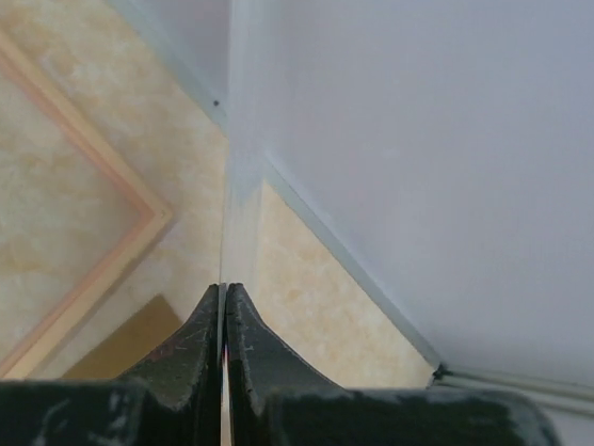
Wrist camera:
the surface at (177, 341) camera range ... 9.2 cm
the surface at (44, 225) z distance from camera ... 39.1 cm
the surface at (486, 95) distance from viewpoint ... 37.5 cm
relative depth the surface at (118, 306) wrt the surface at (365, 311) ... -21.5 cm
